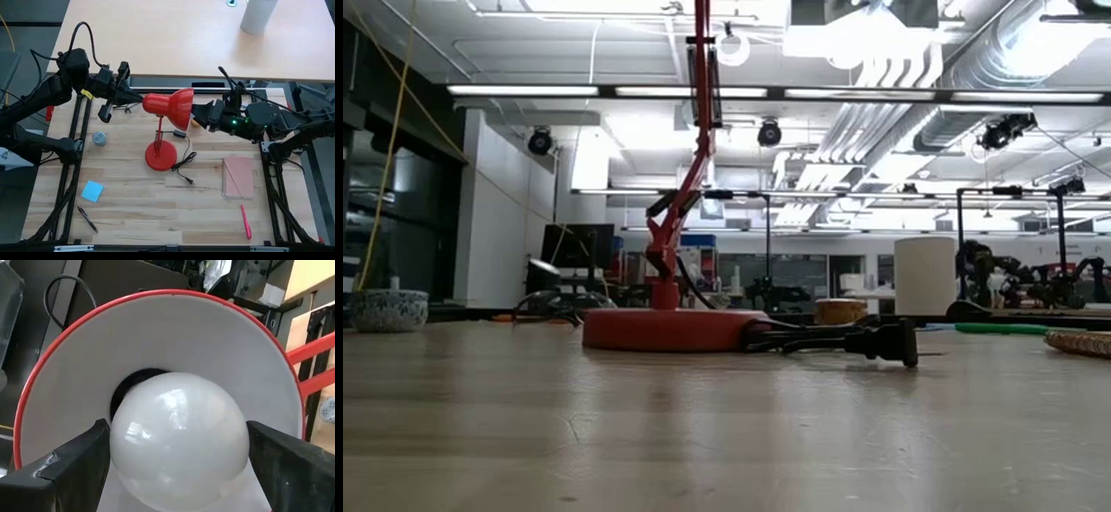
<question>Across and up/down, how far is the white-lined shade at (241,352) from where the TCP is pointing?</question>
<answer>Right 3.7 cm, up 2.8 cm.</answer>
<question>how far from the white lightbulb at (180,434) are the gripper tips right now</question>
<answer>2.4 cm.</answer>
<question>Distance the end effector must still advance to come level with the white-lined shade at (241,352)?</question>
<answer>4.0 cm.</answer>
